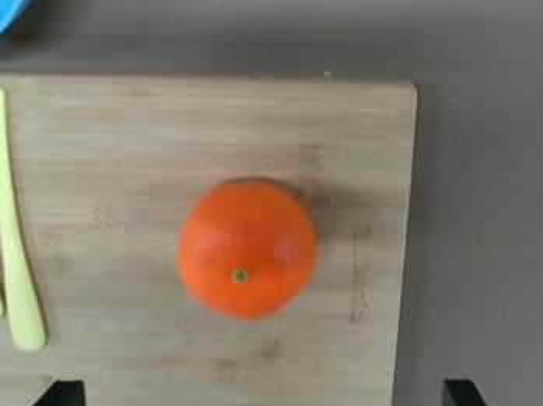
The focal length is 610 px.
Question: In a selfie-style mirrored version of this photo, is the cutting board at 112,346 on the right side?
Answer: Yes.

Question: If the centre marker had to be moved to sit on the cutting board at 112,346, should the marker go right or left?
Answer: Left.

